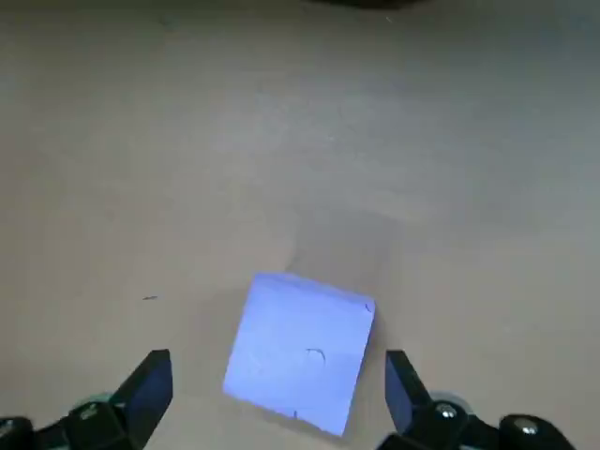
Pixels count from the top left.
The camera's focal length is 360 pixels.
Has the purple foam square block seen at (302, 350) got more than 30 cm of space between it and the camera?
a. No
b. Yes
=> a
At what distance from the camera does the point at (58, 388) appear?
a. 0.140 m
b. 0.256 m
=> b
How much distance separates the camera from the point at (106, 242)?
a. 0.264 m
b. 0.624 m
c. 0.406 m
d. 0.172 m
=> a
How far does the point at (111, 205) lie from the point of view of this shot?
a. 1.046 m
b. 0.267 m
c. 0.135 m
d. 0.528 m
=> b
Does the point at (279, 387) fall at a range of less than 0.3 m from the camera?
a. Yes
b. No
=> a
